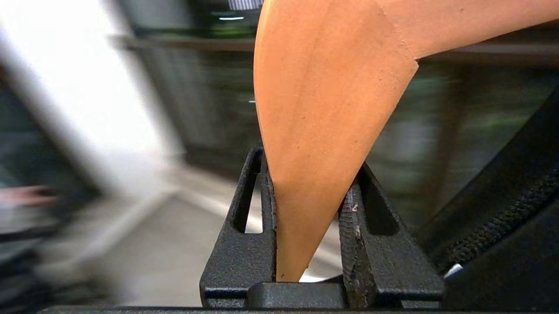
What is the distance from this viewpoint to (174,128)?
1743mm

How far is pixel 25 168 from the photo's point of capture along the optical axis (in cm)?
142.4

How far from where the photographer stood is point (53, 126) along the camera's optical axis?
138.5 cm

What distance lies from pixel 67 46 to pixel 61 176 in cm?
69.4

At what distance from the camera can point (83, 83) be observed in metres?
1.412

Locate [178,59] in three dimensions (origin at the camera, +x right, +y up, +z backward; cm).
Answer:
(-46.5, 43.9, -127.7)

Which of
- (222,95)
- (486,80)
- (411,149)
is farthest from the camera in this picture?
(222,95)

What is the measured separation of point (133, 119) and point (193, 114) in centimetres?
43.1

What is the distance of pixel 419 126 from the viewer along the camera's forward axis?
0.825 m

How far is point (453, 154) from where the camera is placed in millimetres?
803

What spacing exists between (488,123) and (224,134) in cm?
108.8

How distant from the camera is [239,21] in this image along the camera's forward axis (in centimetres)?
96.3

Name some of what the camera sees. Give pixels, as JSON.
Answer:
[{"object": "wooden hanger", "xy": [323, 131]}]

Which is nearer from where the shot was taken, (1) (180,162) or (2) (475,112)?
(2) (475,112)

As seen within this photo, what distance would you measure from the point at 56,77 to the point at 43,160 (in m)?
0.451

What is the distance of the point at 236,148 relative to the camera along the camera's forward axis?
4.771 ft

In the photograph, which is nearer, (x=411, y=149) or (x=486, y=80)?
(x=486, y=80)

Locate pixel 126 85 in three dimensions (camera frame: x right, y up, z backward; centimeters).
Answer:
(-85.8, 40.0, -156.7)
